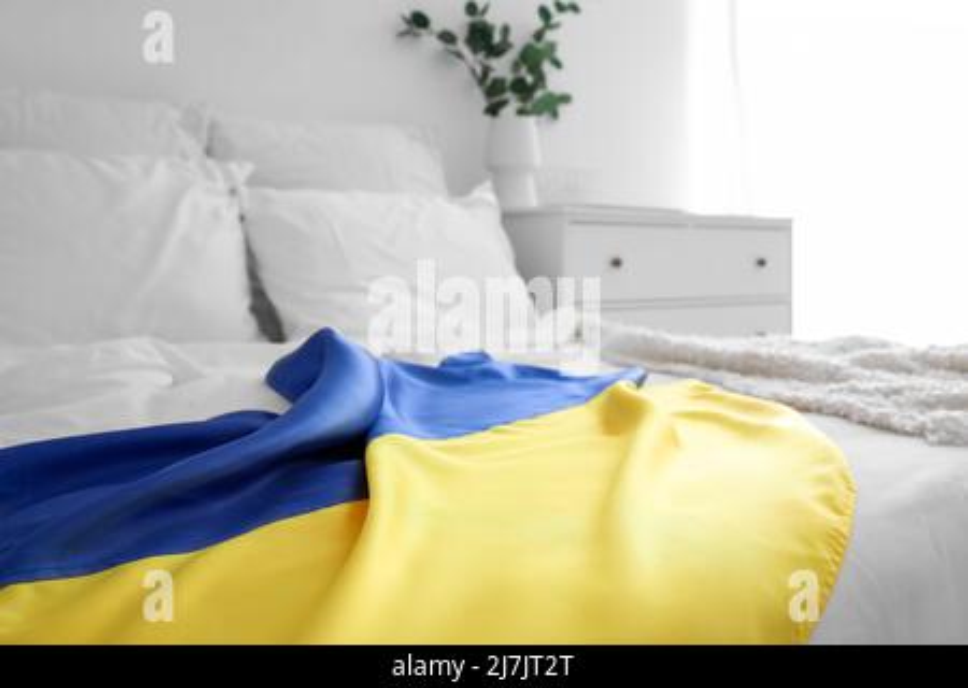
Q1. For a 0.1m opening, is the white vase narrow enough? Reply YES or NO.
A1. NO

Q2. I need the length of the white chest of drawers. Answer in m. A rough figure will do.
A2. 0.8

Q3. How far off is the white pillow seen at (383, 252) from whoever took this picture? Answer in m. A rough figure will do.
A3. 2.3

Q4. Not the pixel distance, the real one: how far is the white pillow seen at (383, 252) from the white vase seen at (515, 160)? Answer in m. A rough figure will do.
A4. 0.9

